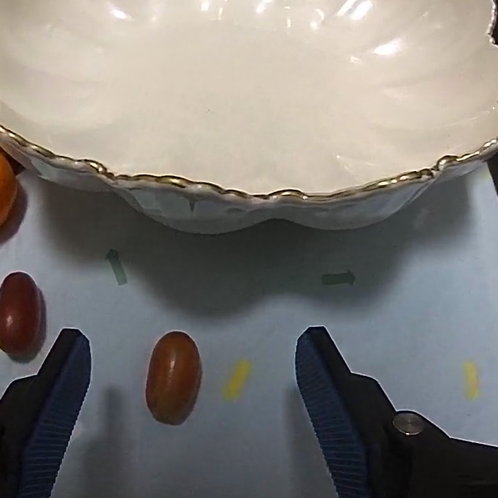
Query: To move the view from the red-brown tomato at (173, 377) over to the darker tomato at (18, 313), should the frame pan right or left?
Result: left
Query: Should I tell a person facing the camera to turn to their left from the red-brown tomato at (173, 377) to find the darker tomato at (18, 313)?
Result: no
